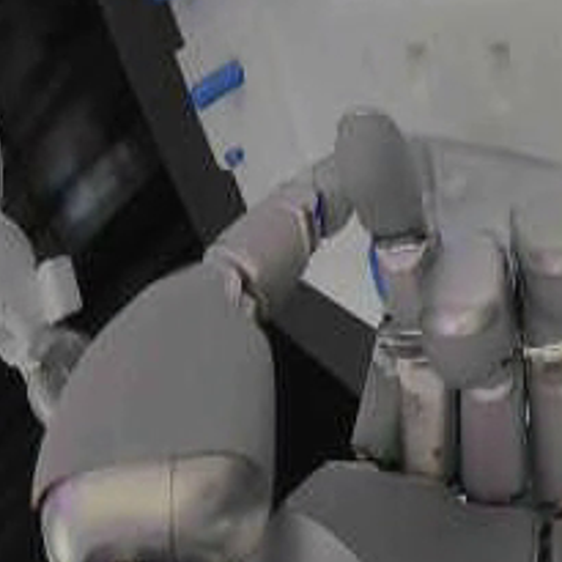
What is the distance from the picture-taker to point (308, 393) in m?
0.821

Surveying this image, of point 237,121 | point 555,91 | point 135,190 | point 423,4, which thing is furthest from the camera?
point 135,190

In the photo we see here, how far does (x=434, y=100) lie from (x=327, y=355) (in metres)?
0.369

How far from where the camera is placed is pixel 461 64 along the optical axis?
119 mm

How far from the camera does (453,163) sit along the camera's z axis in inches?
5.95

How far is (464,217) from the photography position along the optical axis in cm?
16.6

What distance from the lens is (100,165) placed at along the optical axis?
93.2 centimetres

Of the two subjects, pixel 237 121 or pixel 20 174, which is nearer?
pixel 237 121

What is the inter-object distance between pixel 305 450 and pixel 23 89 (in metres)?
0.952

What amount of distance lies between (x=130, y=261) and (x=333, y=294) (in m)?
0.920

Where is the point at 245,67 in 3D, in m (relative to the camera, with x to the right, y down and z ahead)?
(-0.026, -0.115, 0.238)

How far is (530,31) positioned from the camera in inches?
3.61

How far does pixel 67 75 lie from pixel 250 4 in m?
0.822

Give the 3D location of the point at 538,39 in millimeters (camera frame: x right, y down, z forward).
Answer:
(81, -62, 91)

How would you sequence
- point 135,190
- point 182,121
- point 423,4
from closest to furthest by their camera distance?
point 423,4 → point 182,121 → point 135,190

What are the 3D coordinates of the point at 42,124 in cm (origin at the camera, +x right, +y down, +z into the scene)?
(-61.9, -30.3, 83.0)

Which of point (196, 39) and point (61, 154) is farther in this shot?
point (61, 154)

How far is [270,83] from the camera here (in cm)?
22.8

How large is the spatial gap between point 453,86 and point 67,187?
1051 mm

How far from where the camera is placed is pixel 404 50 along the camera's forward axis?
0.450 feet

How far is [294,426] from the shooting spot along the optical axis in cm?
78.3

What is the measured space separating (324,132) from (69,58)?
869 millimetres
